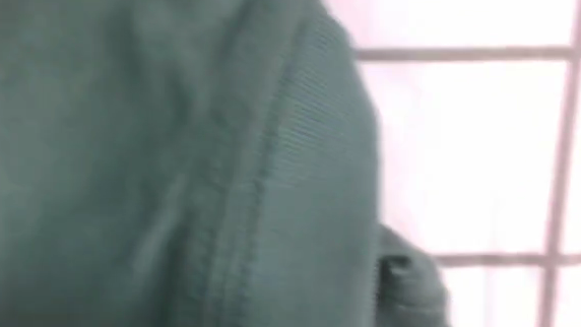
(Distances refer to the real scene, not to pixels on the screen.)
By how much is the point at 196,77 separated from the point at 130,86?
12 mm

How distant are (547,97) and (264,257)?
0.060 metres

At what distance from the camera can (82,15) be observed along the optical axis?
0.521ft

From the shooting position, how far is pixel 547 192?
177mm

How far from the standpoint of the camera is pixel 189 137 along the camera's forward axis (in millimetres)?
163

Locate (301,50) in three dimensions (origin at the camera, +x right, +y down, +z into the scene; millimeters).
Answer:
(2, -20, 163)

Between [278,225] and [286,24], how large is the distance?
0.117ft

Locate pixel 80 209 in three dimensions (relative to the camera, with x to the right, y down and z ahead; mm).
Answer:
(-38, 8, 163)

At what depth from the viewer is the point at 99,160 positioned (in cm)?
16.2

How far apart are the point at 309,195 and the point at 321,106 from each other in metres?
0.016

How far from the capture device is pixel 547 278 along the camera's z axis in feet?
0.589

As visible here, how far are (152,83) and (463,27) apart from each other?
2.24 inches

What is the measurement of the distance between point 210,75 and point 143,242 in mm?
32

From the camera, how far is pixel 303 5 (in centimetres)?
16.3

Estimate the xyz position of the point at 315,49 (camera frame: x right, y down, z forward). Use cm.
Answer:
(0.4, -2.0, 16.4)

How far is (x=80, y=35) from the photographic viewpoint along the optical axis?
0.523ft

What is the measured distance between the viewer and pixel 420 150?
17.3 cm

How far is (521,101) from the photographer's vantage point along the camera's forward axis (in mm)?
174
